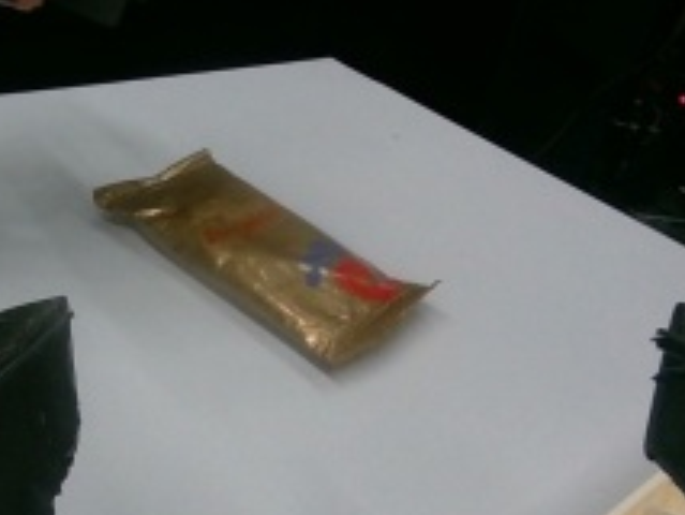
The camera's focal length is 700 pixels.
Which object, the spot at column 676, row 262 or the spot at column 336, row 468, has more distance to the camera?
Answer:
spot at column 676, row 262
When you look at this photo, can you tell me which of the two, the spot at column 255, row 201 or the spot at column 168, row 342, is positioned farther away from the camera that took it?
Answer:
spot at column 255, row 201
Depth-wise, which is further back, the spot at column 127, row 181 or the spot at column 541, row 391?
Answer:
spot at column 127, row 181
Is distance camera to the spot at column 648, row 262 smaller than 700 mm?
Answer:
Yes
